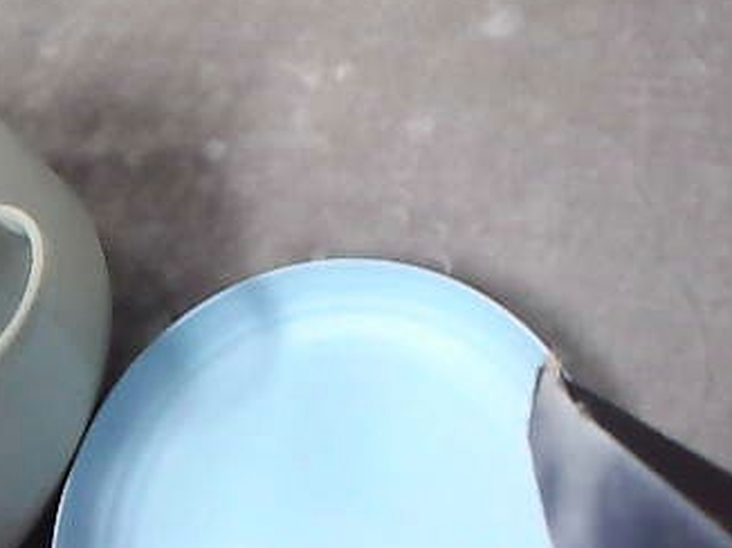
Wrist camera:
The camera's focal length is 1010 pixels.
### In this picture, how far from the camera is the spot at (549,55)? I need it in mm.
444 millimeters

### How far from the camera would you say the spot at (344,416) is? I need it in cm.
38.9 centimeters

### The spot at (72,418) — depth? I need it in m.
0.379 meters

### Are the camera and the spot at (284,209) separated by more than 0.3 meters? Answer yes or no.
yes

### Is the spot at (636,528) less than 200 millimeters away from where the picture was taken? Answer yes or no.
yes

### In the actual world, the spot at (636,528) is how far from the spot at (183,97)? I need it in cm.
42.1 centimeters

